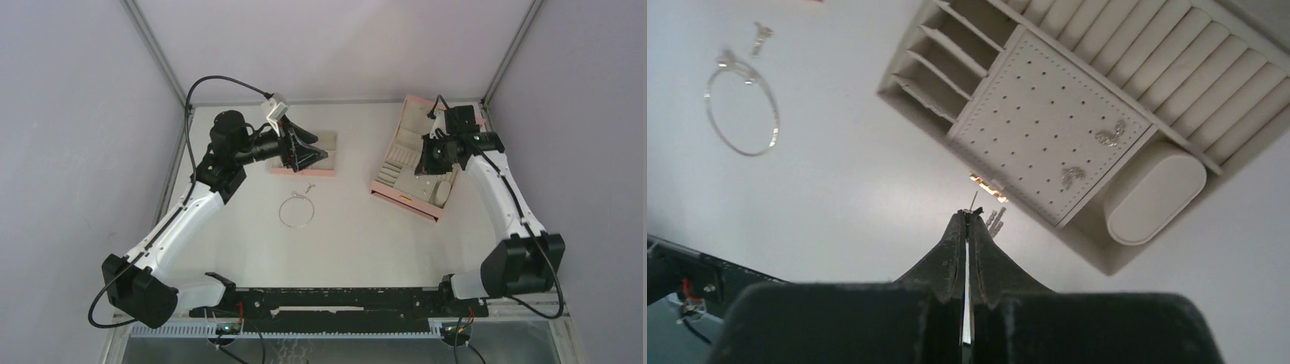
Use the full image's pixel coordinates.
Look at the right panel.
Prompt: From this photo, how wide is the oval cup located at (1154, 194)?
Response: ~4.2 centimetres

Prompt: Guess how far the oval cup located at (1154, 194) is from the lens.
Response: ~21.0 centimetres

